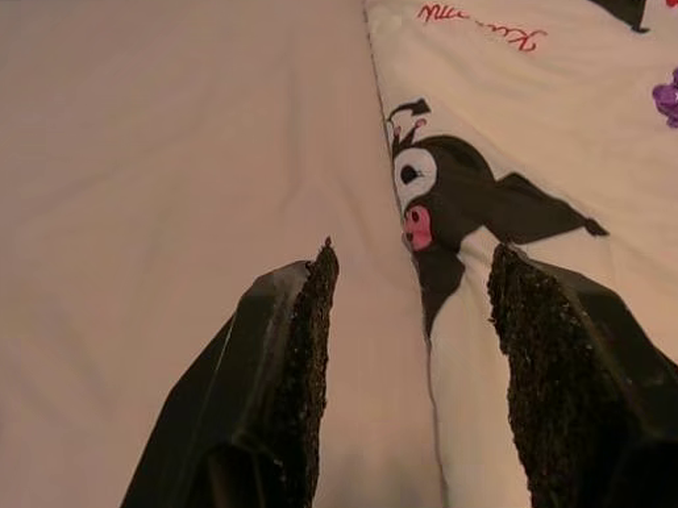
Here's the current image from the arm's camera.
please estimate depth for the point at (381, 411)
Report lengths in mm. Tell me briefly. Approximately 377 mm.
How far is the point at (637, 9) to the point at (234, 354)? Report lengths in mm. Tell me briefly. Just about 647 mm.
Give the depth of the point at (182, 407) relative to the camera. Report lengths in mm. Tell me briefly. About 67 mm from the camera.
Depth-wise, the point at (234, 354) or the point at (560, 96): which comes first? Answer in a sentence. The nearer one is the point at (234, 354).
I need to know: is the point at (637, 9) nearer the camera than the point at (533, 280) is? no
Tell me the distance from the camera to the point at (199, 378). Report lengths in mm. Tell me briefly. Approximately 70 mm.
